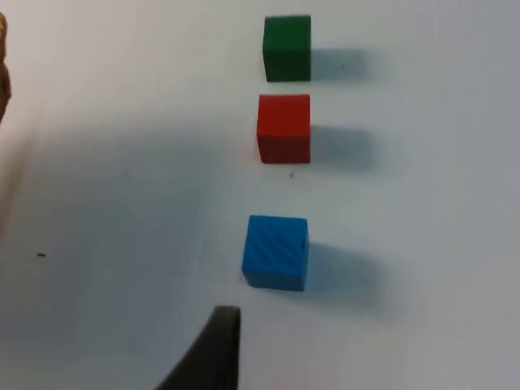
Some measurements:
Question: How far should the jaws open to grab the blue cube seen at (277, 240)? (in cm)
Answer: 5.1

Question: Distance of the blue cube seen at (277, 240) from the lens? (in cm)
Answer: 40.3

